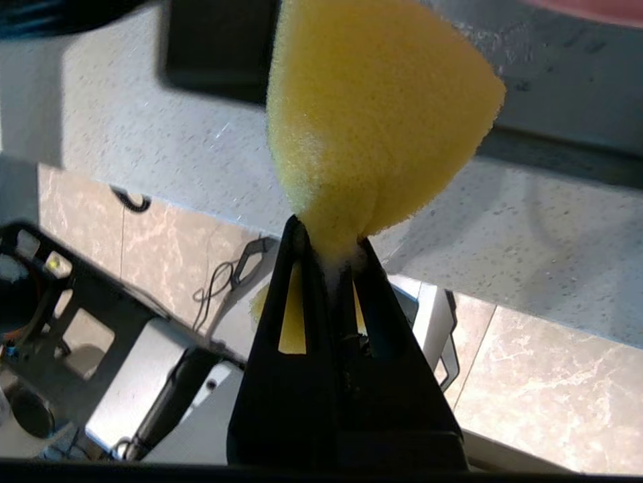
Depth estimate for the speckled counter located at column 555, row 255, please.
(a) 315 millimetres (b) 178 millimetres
a
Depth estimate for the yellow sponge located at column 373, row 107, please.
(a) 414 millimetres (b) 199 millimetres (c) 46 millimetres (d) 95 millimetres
d
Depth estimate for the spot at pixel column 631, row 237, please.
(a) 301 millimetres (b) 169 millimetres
a
